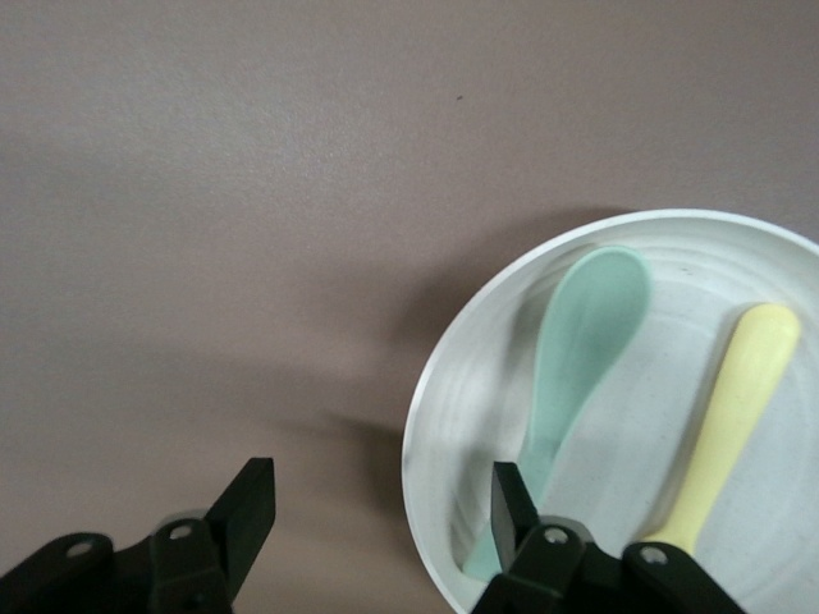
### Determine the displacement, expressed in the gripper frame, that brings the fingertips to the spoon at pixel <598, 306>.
right: 0.082 m, up: 0.062 m and forward: 0.034 m

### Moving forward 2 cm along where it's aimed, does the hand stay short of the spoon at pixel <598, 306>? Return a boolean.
true

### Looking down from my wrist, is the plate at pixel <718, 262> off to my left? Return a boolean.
false

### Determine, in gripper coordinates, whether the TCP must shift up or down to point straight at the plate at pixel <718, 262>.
up

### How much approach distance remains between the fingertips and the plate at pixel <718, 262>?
around 0.045 m

